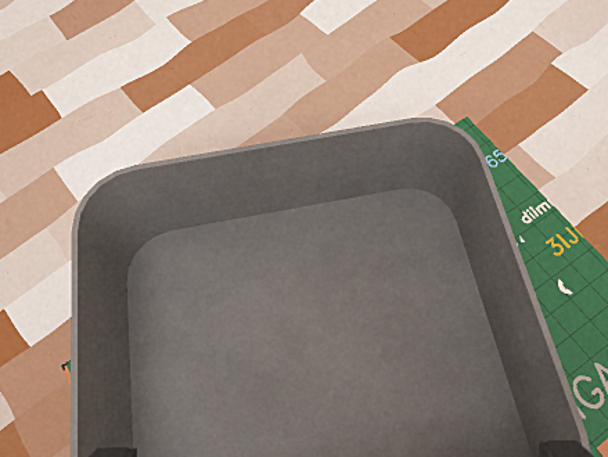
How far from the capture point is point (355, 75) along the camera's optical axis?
1.318 feet

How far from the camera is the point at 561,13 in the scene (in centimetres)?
41.6

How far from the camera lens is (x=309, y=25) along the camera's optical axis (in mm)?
423

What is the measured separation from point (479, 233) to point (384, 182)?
0.220 feet

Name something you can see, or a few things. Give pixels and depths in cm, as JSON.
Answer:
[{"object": "bin", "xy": [316, 339], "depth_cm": 32.3}]

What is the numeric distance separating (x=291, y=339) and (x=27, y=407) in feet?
0.459

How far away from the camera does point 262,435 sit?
30.4cm

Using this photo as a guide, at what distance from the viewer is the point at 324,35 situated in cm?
41.9

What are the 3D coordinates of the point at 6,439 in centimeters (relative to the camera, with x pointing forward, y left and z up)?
(31.5, 14.9, -10.6)

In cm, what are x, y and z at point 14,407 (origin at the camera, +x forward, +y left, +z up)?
(32.2, 14.9, -9.2)

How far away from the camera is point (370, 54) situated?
0.409 metres

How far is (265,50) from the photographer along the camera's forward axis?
41.6 cm

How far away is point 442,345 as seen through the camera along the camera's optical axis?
317 mm
